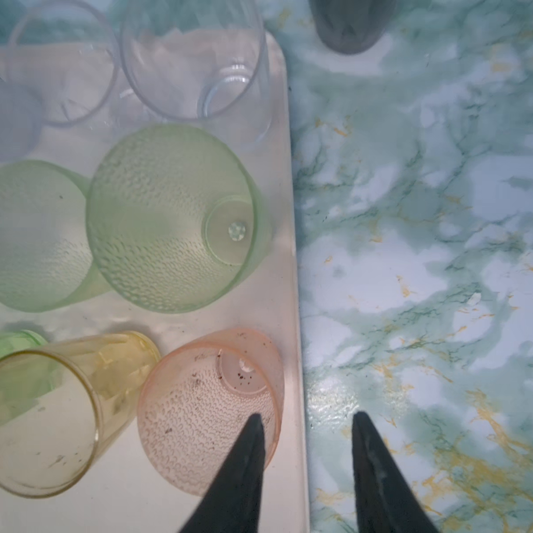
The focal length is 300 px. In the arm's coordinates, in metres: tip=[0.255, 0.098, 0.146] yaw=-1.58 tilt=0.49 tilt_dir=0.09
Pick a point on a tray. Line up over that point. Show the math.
Tray: pixel (121, 498)
Spot straight below the gripper: (311, 332)
Gap right in the picture ≈ -0.152 m
Gap up in the picture ≈ -0.125 m
Picture right, in the arm's axes = (cos(yaw), sin(yaw)) = (cos(-1.58), sin(-1.58)) = (-0.009, -1.000)
Picture up, in the arm's axes = (-sin(yaw), cos(yaw)) = (1.000, -0.009)
Move = gap right * picture right + gap up * picture up = -0.152 * (-0.009, -1.000) + (-0.125) * (1.000, -0.009) = (-0.124, 0.153) m
Goal = tip + move = (0.255, 0.098) + (-0.124, 0.153) = (0.131, 0.251) m
Length of the move = sqrt((-0.124)^2 + 0.153^2) = 0.197 m
Already lined up (within 0.02 m)? 0.197 >= 0.02, so no
